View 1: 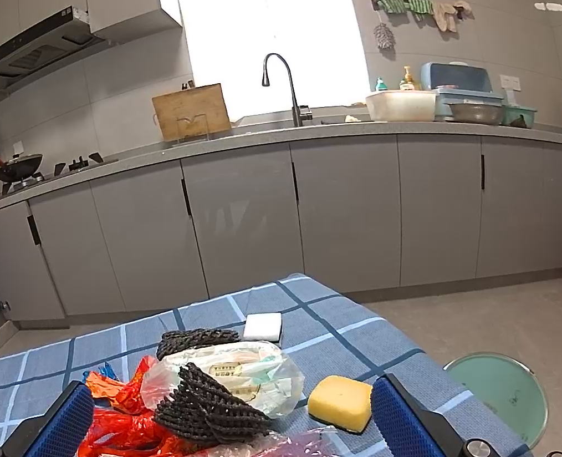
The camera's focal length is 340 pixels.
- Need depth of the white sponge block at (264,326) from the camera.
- Its depth is about 0.49 m.
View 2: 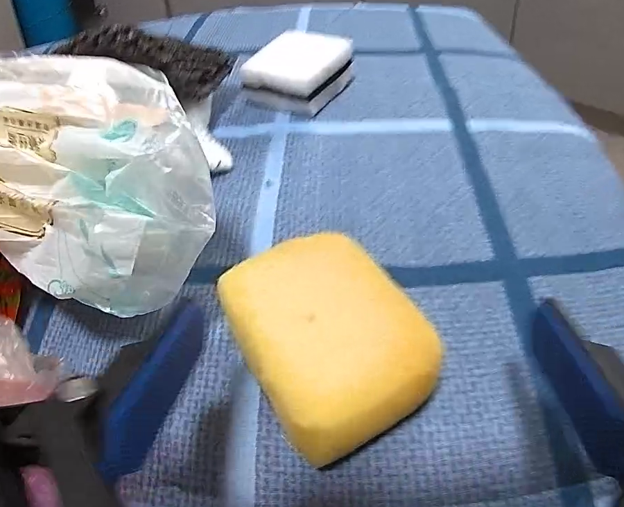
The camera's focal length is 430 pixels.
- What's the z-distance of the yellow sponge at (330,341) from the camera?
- 0.13 m, roughly.
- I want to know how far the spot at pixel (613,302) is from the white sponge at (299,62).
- About 0.22 m apart.
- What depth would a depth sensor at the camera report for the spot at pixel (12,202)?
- Close to 0.12 m.
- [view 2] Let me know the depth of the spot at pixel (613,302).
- That's 0.15 m.
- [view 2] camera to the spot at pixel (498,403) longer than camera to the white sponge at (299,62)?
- No.
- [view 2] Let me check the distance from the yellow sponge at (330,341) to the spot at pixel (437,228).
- Roughly 0.09 m in a straight line.
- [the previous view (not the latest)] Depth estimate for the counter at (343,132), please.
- That's 1.27 m.
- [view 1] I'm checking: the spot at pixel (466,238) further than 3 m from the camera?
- No.
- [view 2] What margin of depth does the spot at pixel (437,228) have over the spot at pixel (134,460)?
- Roughly 0.11 m farther from the camera.
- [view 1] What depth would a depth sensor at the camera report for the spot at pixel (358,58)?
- It's about 1.72 m away.
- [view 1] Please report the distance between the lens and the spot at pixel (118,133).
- 1.81 m.
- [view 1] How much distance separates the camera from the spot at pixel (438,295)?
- Around 1.48 m.
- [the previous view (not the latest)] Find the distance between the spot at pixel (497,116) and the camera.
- Around 1.31 m.
